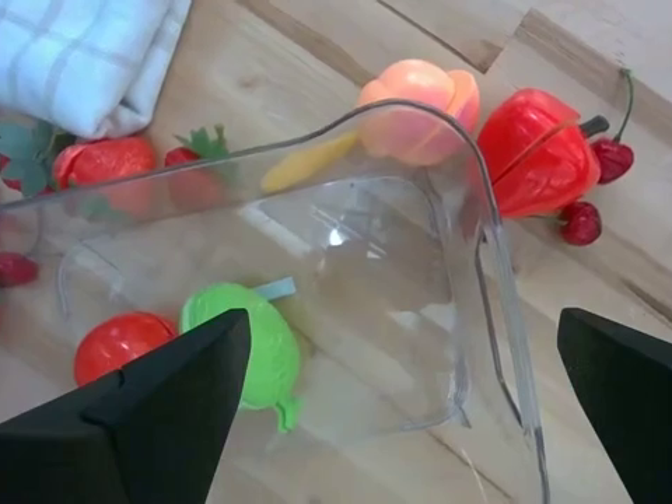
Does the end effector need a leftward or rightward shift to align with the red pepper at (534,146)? Right, as far as I can tell.
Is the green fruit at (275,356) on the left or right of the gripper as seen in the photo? Confirmed: left.
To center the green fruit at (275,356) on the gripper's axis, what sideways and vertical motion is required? You'd move 6.0 centimeters to the left and 7.3 centimeters down.
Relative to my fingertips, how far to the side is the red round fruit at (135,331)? 13.2 centimeters to the left, approximately.
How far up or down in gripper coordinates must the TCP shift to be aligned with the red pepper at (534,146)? The up/down offset of the red pepper at (534,146) from the tool axis, in the gripper's frame, is 2.8 centimeters up.
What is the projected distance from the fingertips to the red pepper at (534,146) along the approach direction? 10.9 centimeters.
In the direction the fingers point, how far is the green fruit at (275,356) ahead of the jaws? Around 9.7 centimeters forward.
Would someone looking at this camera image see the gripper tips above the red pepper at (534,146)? No.
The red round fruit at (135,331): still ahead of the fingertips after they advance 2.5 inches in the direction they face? Yes.
